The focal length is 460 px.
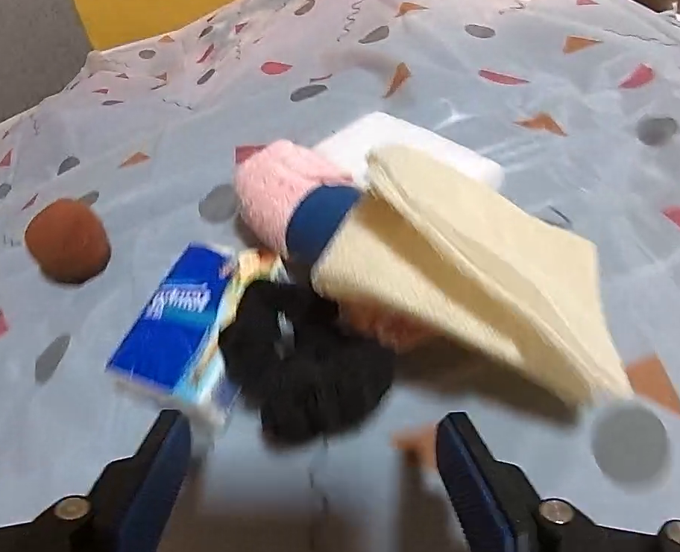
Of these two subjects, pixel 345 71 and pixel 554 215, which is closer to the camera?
pixel 554 215

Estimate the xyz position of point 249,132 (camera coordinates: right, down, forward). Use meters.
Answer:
(-0.066, -0.107, 0.325)

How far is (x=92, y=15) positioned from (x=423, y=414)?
3.100ft

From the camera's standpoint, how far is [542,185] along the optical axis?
0.724 ft

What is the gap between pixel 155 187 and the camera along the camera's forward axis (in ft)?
0.992

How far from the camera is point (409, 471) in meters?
0.142

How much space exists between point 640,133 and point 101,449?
33.5cm

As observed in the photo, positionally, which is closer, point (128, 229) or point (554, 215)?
point (554, 215)

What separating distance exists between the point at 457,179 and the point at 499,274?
4.5cm

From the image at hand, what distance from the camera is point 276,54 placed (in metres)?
0.465

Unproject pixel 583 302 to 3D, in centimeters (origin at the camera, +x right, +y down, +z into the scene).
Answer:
(8.7, 0.8, 14.7)

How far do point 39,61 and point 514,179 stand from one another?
970mm

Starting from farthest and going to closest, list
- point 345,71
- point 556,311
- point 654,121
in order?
point 345,71 > point 654,121 > point 556,311

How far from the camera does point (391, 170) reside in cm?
13.7

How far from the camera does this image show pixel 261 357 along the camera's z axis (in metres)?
0.154

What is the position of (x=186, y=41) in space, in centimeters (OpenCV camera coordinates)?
(-25.4, -40.4, 67.8)

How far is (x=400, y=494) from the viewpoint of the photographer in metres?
0.137

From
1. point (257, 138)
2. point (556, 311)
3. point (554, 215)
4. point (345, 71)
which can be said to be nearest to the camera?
point (556, 311)

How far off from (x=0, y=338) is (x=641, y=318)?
0.346 meters

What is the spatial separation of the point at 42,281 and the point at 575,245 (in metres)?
0.310

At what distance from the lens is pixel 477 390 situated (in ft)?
0.516

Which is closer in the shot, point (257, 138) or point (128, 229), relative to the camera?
point (128, 229)

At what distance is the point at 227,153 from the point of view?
12.27 inches
